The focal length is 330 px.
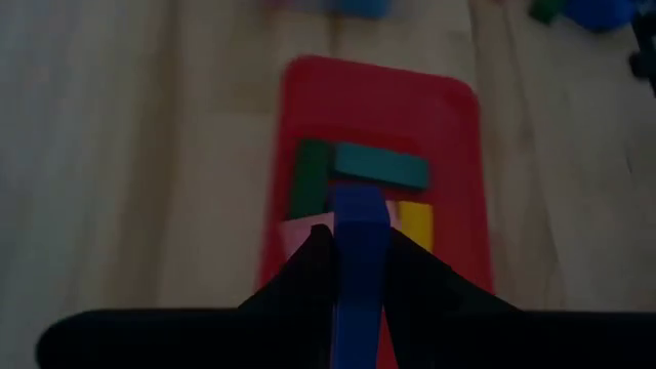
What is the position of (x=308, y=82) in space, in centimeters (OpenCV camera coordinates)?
(-1.8, -8.7, 27.4)

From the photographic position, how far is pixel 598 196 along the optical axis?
28.7 centimetres

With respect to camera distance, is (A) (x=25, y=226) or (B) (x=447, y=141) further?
(B) (x=447, y=141)

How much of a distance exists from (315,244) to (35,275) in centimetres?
21.5

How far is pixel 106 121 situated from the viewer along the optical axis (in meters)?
0.238

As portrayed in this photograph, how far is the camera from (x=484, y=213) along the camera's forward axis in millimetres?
264

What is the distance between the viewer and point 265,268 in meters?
0.225

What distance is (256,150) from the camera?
0.821 feet

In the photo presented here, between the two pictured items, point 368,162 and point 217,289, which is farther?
point 368,162

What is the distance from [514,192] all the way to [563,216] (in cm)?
4.7

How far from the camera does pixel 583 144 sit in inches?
11.86

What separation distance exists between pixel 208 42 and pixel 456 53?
221 mm

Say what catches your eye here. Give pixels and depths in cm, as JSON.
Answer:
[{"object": "long blue block", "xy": [358, 269], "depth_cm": 8.8}]

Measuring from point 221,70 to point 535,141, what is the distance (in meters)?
0.276

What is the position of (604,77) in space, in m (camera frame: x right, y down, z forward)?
(0.275, -0.111, 0.330)

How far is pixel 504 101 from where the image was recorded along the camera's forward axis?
0.987 ft

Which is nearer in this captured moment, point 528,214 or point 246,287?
point 246,287

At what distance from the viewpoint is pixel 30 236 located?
20.9 cm
